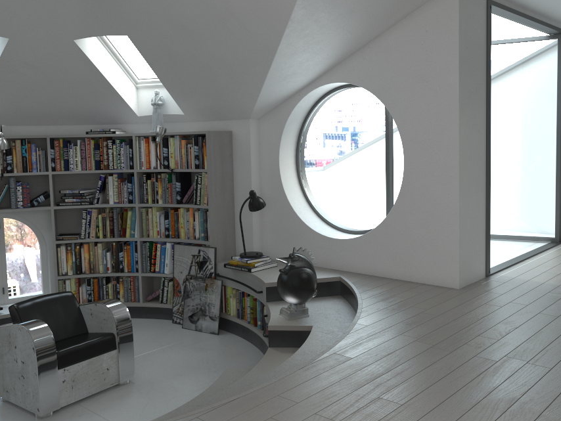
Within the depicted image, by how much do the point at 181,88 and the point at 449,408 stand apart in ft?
14.0

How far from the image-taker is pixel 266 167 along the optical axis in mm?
6084

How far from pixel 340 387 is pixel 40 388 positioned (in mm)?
2380

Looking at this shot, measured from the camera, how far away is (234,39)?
4711 mm

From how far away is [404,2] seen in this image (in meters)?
4.51

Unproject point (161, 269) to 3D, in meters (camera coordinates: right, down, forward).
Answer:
(-1.30, 0.65, 6.47)

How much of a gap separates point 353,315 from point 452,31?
240 cm

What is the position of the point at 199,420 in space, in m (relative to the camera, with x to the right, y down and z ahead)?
(-0.36, 0.93, 2.63)

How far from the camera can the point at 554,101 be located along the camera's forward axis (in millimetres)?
26227

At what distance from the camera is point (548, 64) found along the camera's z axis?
1029 inches

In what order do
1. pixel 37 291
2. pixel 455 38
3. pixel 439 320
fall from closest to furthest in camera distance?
pixel 439 320
pixel 455 38
pixel 37 291

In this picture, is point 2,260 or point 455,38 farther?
point 2,260

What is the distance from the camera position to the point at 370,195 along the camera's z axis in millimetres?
25191

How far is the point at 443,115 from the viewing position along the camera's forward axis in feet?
15.3

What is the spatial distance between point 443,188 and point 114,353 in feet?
9.67

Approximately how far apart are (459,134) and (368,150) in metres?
20.8

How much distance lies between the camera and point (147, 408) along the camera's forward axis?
4352 mm

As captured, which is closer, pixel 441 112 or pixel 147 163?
pixel 441 112

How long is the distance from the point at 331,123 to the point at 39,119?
3003 centimetres

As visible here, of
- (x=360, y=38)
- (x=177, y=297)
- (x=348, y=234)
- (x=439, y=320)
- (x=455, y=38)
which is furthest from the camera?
(x=177, y=297)

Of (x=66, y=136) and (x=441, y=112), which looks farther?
(x=66, y=136)

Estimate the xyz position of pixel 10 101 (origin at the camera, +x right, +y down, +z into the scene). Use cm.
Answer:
(-280, -113, 611)

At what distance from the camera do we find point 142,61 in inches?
767
